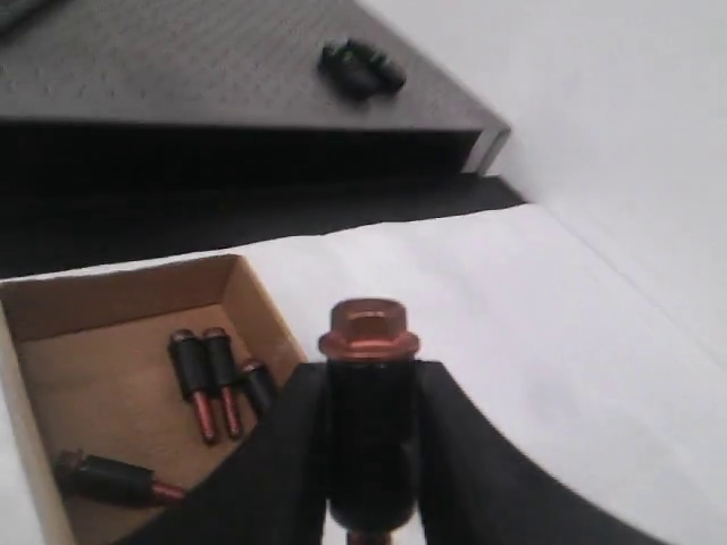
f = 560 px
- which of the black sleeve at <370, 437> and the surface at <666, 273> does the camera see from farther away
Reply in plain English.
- Of the black sleeve at <370, 437> and the surface at <666, 273>, the one farther from the camera is the surface at <666, 273>.
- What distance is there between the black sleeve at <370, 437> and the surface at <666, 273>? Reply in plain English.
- The surface at <666, 273> lies at a distance from the black sleeve at <370, 437> of about 24.9 in.
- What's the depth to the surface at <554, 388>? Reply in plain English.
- Seen from the camera, the surface at <554, 388> lies at a depth of 17.5 in.
